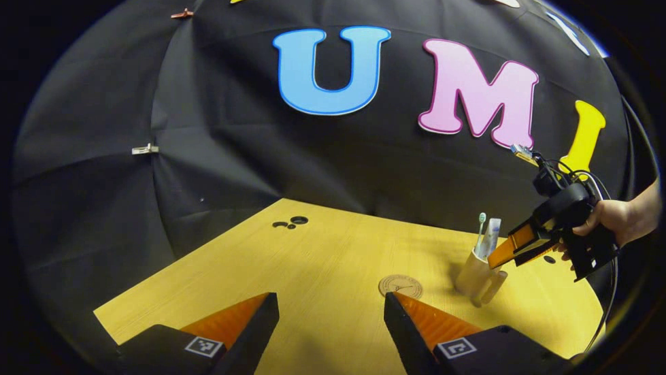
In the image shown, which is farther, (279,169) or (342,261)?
(279,169)

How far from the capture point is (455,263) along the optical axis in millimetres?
445

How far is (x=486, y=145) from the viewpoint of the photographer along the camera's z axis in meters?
0.48

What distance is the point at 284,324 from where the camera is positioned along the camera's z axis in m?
0.26

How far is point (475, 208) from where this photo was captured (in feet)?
1.83

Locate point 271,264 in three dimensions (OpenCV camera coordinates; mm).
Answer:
(-126, 175, 404)

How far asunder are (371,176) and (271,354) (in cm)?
55.3

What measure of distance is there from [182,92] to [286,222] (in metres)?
0.63

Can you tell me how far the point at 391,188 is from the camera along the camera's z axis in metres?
0.63

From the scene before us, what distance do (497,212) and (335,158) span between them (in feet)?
1.79

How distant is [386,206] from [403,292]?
349 millimetres

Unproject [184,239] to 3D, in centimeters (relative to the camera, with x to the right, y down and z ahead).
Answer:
(-53.0, 20.1, 62.2)

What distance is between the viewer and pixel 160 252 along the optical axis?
22.34 inches

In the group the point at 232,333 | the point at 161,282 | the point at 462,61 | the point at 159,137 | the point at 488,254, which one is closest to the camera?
the point at 232,333

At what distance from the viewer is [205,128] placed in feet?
2.06

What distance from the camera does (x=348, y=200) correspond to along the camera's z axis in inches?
26.72

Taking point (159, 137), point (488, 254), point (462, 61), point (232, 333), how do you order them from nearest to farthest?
point (232, 333)
point (488, 254)
point (462, 61)
point (159, 137)

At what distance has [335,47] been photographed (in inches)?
18.93

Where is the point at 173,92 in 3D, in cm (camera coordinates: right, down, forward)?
(-55.6, -39.1, 54.6)

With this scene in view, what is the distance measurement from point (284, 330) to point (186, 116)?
2.476 ft

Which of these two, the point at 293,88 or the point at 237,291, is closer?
the point at 237,291

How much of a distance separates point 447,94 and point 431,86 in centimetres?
4.7

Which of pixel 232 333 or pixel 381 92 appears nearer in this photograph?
pixel 232 333
